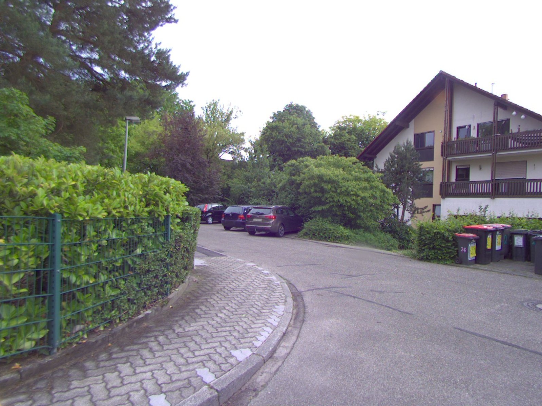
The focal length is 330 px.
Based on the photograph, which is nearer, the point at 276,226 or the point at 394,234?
the point at 276,226

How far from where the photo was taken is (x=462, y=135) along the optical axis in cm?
2284

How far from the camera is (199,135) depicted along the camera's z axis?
28402 millimetres

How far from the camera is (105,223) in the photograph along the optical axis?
375 centimetres

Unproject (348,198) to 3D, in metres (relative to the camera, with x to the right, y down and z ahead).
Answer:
(3.73, -0.19, 16.13)

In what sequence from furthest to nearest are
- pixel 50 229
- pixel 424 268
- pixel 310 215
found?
pixel 310 215 → pixel 424 268 → pixel 50 229

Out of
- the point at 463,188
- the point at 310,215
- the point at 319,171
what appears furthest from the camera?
the point at 463,188

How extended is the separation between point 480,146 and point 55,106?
23.7 m

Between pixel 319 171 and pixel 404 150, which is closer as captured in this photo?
pixel 319 171

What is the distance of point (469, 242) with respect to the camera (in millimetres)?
9323

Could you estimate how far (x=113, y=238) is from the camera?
3.56 m

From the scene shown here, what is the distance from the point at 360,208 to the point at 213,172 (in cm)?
1513

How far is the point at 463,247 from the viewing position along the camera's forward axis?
370 inches

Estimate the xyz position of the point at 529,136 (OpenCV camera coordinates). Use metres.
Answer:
(15.72, -3.89, 20.13)

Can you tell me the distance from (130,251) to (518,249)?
35.8 feet

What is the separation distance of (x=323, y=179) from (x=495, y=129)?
1292cm

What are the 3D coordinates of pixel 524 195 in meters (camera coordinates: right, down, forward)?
(15.17, -0.43, 19.85)

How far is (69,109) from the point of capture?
10.9 meters

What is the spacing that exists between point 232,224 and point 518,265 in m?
12.9

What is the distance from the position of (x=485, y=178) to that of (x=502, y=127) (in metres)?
3.58

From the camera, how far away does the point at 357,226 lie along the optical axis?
17111mm

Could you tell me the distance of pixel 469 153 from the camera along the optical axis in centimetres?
2246
